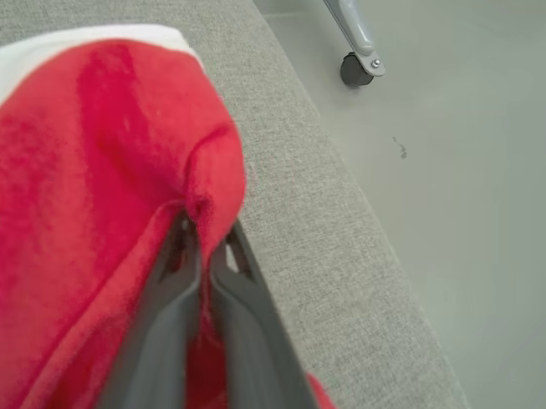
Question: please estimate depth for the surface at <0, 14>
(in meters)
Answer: 0.169 m

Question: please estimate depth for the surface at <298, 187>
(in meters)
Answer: 0.191 m

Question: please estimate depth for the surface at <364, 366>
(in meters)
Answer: 0.159 m

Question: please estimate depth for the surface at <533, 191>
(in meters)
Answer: 0.696 m

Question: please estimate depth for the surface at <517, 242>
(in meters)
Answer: 0.639 m

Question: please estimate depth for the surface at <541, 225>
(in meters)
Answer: 0.671 m

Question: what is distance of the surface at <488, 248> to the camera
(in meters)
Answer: 0.612 m

